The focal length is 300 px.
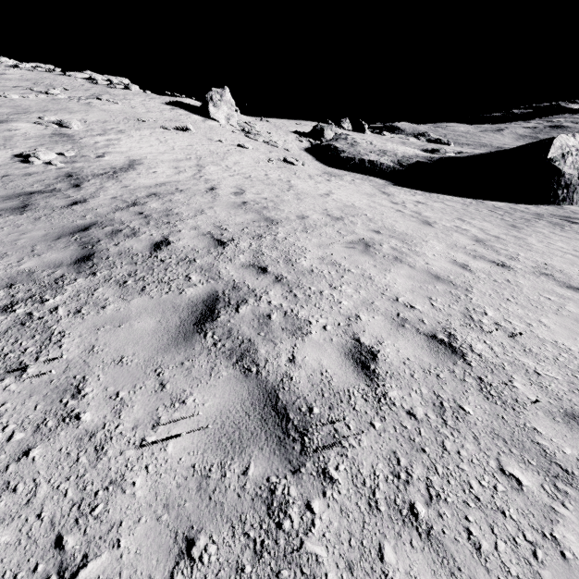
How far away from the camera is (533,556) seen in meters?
1.74

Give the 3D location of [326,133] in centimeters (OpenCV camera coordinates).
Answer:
(466, -1973, 3760)

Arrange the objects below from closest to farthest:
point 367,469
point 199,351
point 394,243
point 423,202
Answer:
point 367,469 → point 199,351 → point 394,243 → point 423,202

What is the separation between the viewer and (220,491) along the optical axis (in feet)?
6.38

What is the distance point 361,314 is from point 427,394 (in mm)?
1314

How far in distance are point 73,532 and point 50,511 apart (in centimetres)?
22

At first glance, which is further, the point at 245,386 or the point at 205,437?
the point at 245,386

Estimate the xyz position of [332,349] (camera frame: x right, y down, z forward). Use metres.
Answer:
(0.47, 0.65, 3.23)

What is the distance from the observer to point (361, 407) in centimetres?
259

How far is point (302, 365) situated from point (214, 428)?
1.03 m

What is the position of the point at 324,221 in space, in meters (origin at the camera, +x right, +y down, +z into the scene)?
(0.95, -1.84, 8.05)

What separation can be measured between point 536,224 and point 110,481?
17082 mm

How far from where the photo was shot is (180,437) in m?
2.25

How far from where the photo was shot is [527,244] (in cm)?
831

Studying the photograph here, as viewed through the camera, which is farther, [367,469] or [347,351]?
[347,351]

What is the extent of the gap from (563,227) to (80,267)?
1755 centimetres

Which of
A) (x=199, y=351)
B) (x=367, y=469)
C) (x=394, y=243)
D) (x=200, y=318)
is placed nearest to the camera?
(x=367, y=469)

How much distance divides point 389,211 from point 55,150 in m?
14.2

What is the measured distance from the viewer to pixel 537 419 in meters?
2.58

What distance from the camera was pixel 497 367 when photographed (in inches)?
124

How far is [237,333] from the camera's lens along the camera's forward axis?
3358 millimetres

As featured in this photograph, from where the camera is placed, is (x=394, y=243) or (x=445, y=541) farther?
(x=394, y=243)

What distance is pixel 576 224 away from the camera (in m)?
14.7
